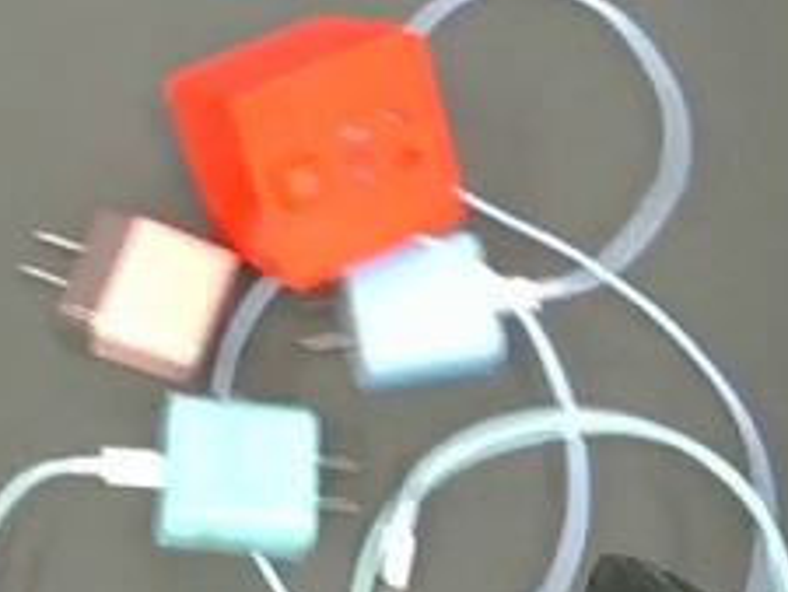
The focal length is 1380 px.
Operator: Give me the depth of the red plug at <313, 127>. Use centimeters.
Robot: 38.4 centimeters
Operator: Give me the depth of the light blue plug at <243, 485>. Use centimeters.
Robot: 39.0 centimeters
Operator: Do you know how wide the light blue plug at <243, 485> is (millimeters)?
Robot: 43 millimeters
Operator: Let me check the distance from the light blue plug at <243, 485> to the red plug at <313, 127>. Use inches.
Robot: 4.0 inches
